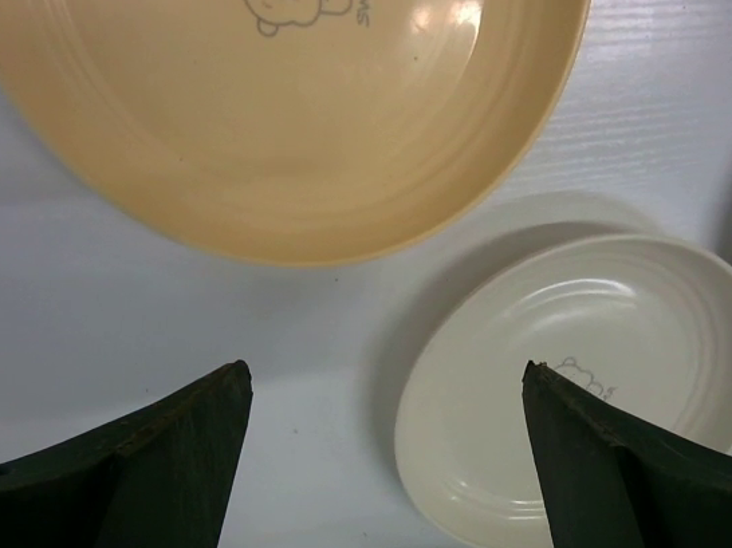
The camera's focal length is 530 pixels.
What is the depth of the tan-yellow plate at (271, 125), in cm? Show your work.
True size ≈ 17.5 cm
Edge pixels: (34, 126), (540, 126)
Apparent size = 540 − 34 = 506 px
Depth = focal length × true size / apparent size = 530 × 17.5 / 506 = 18.3 cm
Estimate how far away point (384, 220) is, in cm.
21.6
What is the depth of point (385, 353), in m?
0.257
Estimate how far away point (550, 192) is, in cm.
23.5
